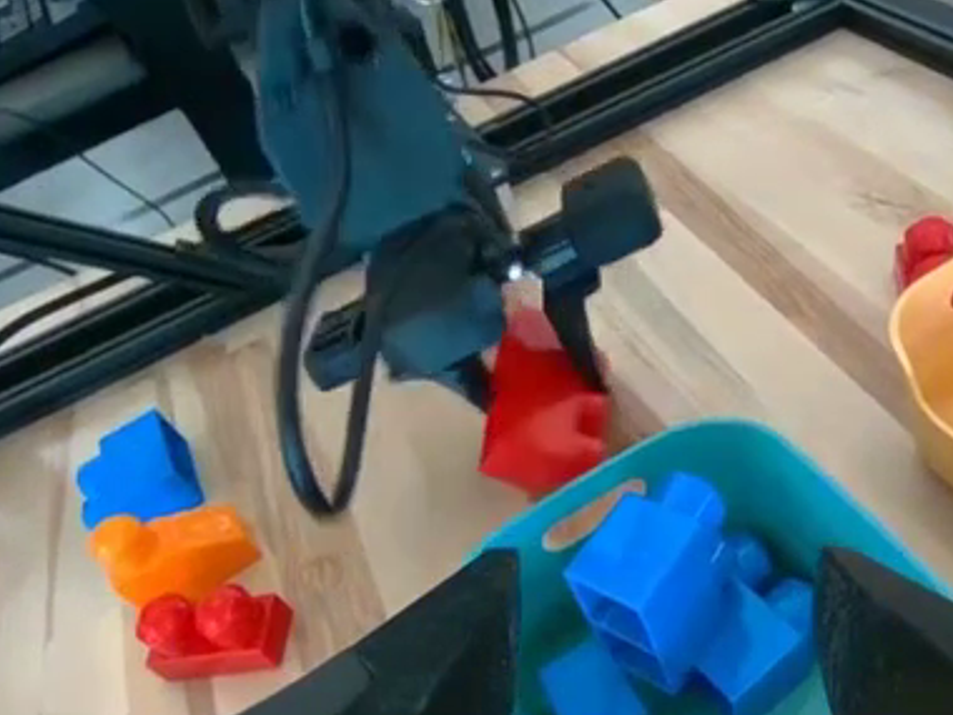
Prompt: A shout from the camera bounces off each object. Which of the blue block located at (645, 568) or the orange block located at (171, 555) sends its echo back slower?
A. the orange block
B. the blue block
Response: A

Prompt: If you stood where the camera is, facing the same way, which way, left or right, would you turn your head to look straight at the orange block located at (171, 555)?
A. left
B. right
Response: A

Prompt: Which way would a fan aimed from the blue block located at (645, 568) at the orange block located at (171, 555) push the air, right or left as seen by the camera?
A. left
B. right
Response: A

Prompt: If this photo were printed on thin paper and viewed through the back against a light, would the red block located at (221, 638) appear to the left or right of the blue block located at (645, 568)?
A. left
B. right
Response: B

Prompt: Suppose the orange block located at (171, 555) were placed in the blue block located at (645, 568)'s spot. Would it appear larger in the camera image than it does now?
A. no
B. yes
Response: B

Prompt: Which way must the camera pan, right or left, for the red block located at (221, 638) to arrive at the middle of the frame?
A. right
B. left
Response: B

